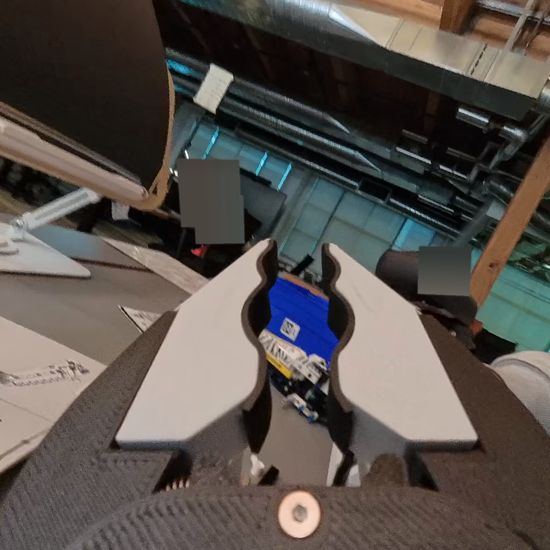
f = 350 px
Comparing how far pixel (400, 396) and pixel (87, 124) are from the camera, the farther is pixel (87, 124).
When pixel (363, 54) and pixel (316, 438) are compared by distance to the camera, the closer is pixel (316, 438).
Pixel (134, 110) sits 0.473 m from the camera.
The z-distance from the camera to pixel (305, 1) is 2.765 m.
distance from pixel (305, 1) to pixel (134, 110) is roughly 3.040 m
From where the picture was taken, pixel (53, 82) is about 0.367 m away.
